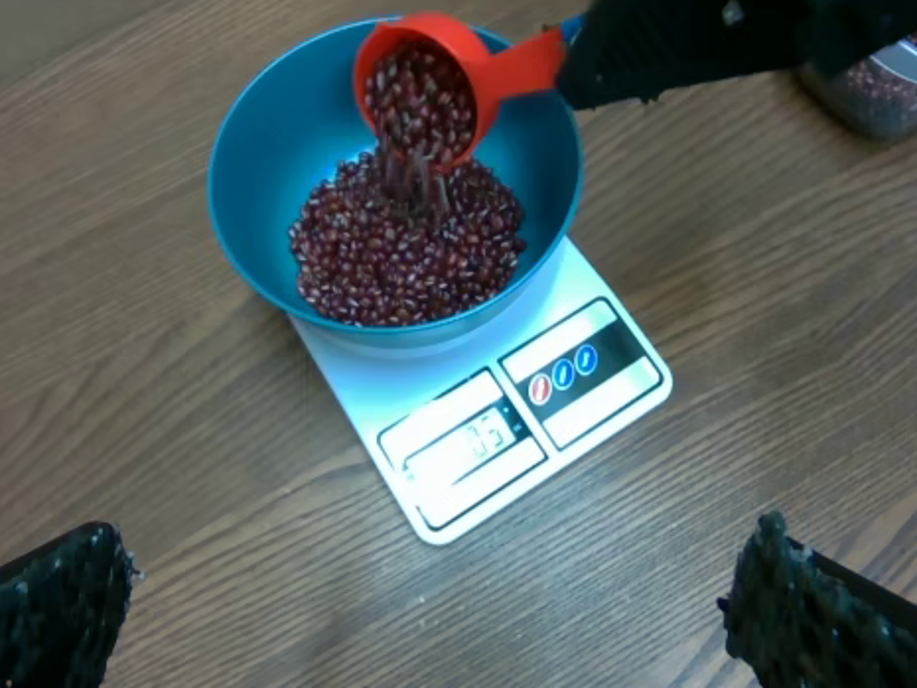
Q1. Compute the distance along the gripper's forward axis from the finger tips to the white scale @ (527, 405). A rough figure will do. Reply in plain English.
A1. Estimated 21 cm.

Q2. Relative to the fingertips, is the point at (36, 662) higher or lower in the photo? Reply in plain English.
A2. In the photo, the point at (36, 662) appears lower than the fingertips.

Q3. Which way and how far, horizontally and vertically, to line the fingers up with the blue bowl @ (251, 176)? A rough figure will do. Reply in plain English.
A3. The offset is 9 cm left and 0 cm up.

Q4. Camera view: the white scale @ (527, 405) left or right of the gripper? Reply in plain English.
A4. Should be right.

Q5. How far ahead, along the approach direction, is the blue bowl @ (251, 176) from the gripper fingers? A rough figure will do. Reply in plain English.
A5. That'd be 25 cm.

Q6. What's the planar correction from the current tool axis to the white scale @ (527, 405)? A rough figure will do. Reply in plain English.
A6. The sideways and vertical offset from the gripper's axis to the white scale @ (527, 405) is 4 cm right and 10 cm down.

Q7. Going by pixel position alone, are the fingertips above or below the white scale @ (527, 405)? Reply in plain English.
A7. In the photo, the fingertips are below the white scale @ (527, 405).

